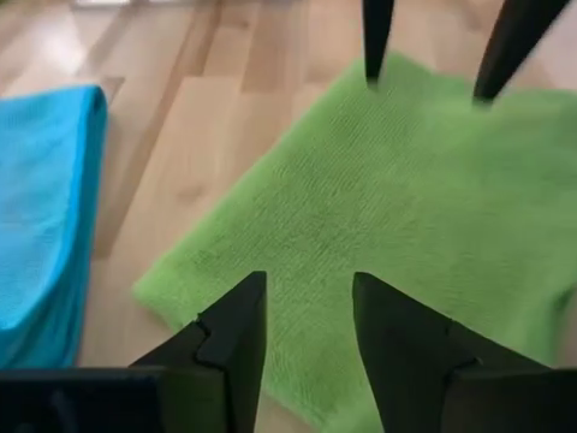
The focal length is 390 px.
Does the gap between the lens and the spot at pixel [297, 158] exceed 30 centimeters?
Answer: nope
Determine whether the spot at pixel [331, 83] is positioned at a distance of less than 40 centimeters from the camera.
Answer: yep
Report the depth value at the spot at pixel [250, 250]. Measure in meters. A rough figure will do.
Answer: Somewhere near 0.18 meters.
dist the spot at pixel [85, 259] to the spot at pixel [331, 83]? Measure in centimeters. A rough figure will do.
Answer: Close to 18 centimeters.
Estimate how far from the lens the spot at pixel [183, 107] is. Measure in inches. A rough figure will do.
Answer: The depth is 10 inches.
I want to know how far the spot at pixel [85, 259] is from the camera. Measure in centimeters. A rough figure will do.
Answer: Roughly 18 centimeters.
